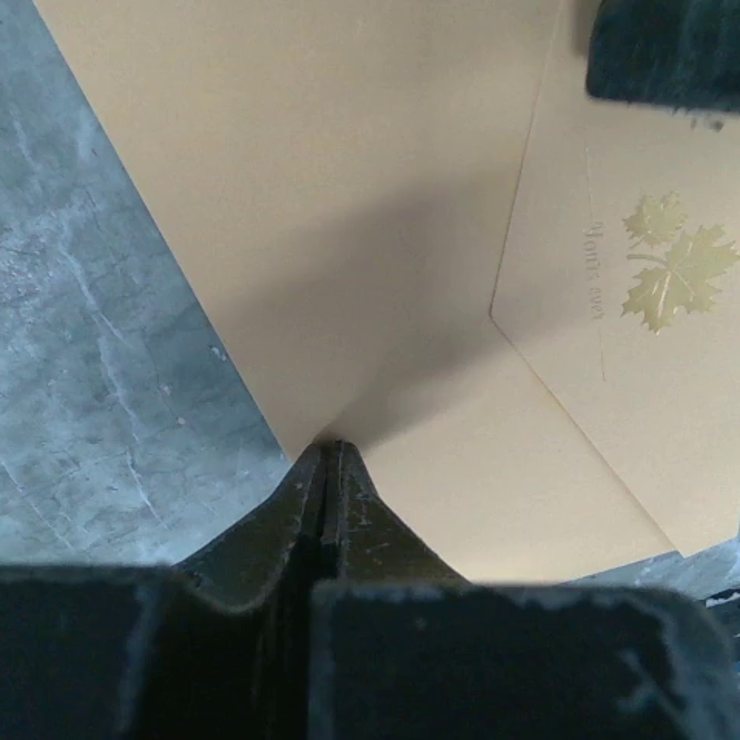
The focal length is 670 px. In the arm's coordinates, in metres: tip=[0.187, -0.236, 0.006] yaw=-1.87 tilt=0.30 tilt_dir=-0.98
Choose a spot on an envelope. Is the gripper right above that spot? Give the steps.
Envelope: at (386, 170)
Going straight down, the gripper lands at: (331, 448)
Error right in the picture ≈ 0.009 m
Error up in the picture ≈ 0.065 m
Picture right, in the arm's axes = (cos(yaw), sin(yaw)) = (cos(-1.87), sin(-1.87)) = (-0.295, -0.956)
Picture up, in the arm's axes = (-sin(yaw), cos(yaw)) = (0.956, -0.295)
Move = error right × picture right + error up × picture up = 0.009 × (-0.295, -0.956) + 0.065 × (0.956, -0.295) = (0.059, -0.028) m
Goal = tip + move = (0.187, -0.236) + (0.059, -0.028) = (0.246, -0.264) m
Distance to move = √(0.059² + (-0.028)²) = 0.065 m
Lined up (within 0.02 m)? 0.065 ≥ 0.02, so no
